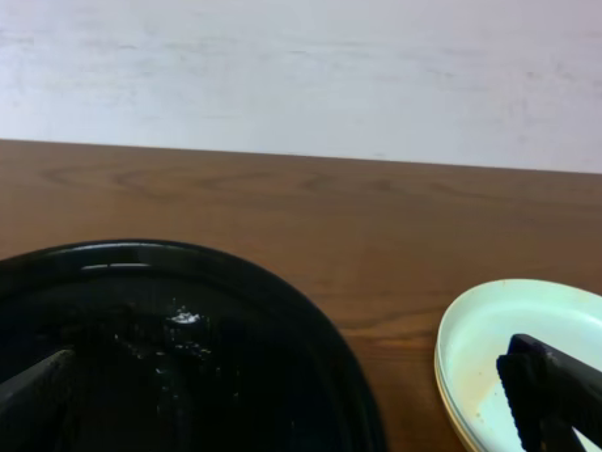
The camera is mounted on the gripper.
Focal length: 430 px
[INFO] farther item, the pale mint plate at (547, 313) vs the pale wall at (285, 67): pale wall
[INFO] point (15, 337) camera depth (cm): 29.3
[INFO] nearer the camera, point (437, 219) or point (571, 353): point (571, 353)
[INFO] 3D distance between point (571, 353) and the pale wall at (285, 67) (cm): 43.5
[INFO] camera range to point (25, 21) (cm): 51.8
